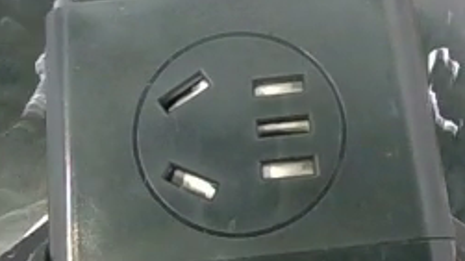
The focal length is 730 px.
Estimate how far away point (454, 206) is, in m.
0.19
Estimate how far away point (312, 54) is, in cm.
10.9
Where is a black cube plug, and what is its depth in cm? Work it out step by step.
Position in the image: (251, 219)
Endpoints: (51, 200), (440, 162)
Size in the image = √((440 − 51)² + (200 − 162)²) = 391 px
Physical size ≈ 5.7 cm
Depth = focal length × physical size ÷ size in the image = 730 × 5.7 ÷ 391 = 10.6 cm
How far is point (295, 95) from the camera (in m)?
0.11
